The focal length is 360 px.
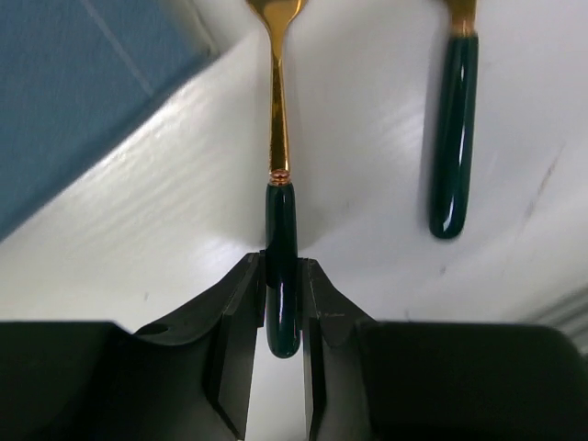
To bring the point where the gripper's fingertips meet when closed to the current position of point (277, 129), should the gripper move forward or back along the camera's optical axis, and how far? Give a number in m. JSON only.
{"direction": "back", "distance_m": 0.022}

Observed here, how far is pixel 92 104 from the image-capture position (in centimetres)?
11.2

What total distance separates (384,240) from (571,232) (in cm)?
9.4

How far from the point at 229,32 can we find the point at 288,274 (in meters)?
0.089

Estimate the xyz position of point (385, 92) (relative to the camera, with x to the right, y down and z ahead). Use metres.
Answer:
(0.034, -0.049, 0.134)

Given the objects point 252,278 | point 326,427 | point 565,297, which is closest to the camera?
point 326,427

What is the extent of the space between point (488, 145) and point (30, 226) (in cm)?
18.9

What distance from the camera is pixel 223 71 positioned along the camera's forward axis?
0.412 feet

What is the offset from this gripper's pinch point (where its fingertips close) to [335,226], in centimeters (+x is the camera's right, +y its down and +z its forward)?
(2.4, -1.5, 0.9)

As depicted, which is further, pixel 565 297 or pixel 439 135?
pixel 565 297

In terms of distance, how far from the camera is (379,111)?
5.41 inches

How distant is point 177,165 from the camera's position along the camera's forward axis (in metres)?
0.139

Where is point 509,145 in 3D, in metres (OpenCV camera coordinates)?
(0.090, -0.033, 0.149)

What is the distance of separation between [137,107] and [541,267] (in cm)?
19.6

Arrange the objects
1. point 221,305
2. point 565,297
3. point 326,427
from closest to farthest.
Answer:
point 326,427, point 221,305, point 565,297

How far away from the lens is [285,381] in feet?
0.657

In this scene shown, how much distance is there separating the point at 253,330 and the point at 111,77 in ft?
0.324

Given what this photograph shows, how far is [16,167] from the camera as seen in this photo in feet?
0.401

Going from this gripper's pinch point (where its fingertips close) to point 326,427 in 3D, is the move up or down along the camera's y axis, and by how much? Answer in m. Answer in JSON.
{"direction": "down", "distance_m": 0.023}

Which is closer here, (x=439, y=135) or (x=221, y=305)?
(x=221, y=305)

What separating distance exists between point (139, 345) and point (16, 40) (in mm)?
115

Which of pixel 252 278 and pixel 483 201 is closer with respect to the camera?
pixel 252 278

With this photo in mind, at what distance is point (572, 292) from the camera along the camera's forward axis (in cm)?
19.2

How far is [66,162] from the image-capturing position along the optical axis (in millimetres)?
120

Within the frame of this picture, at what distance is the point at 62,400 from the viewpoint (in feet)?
0.110

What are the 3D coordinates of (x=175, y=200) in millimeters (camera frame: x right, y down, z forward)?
(-48, -9, 145)

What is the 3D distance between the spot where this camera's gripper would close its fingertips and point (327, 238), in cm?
2.6
